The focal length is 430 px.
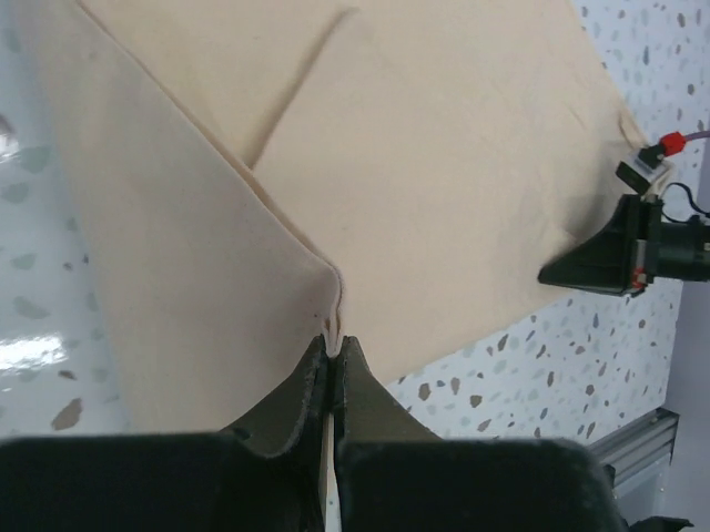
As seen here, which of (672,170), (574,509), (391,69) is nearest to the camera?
(574,509)

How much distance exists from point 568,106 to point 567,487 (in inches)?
19.62

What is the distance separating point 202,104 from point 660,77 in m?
0.55

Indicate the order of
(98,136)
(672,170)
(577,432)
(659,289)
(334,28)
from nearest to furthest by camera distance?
1. (98,136)
2. (334,28)
3. (672,170)
4. (577,432)
5. (659,289)

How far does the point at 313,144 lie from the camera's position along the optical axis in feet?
1.01

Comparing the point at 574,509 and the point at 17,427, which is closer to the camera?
the point at 574,509

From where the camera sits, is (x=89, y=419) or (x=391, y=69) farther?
(x=391, y=69)

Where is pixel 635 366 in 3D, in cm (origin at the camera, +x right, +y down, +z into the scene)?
(40.6, 14.4, 63.7)

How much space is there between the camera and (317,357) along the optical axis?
11.9 cm

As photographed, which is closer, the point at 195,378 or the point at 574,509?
the point at 574,509

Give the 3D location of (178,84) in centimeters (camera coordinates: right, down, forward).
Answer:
(-11.1, -11.2, 25.9)

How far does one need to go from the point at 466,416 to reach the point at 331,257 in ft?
0.82

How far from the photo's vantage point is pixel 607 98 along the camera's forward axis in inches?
18.89

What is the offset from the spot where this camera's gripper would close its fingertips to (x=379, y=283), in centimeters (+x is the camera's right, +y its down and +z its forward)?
(2.3, -1.3, 20.8)

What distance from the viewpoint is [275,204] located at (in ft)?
0.95

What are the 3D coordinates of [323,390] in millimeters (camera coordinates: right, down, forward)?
(-9, 28, 100)

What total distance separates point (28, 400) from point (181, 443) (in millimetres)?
292

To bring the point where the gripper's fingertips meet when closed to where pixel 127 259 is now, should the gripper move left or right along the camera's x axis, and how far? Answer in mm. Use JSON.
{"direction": "left", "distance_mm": 126}

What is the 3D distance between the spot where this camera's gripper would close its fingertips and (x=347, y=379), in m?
0.05

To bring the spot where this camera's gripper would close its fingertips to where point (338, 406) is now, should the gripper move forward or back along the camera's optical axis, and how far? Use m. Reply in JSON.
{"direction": "back", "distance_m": 0.060}

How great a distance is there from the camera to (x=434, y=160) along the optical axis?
1.201 feet

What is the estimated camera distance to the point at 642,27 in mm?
492

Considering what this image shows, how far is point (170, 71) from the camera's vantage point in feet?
0.84

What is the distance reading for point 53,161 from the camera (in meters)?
0.24

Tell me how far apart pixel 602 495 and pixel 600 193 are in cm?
55.3

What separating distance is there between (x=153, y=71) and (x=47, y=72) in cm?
5.2

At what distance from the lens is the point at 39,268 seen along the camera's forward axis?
24.2cm
